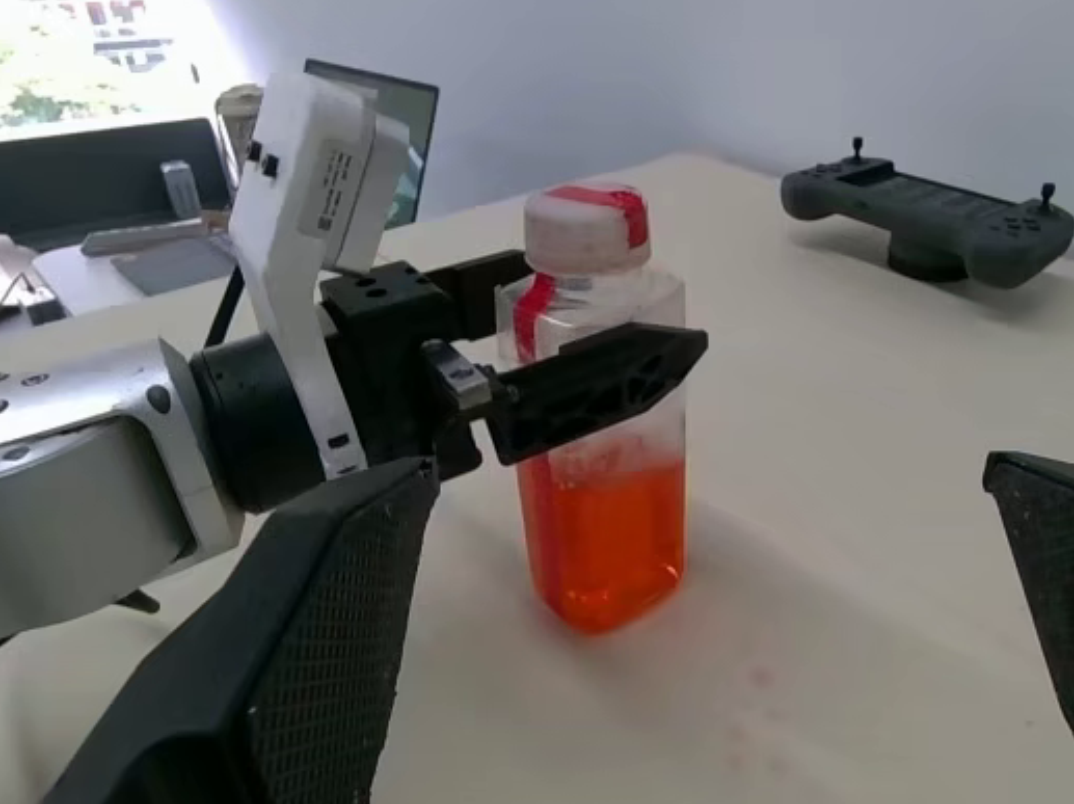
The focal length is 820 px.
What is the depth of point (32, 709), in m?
0.28
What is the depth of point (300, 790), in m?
0.06
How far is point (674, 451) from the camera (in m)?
0.28
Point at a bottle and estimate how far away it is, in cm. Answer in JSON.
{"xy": [603, 497], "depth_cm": 26.7}
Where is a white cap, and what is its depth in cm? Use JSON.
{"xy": [584, 227], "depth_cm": 23.0}
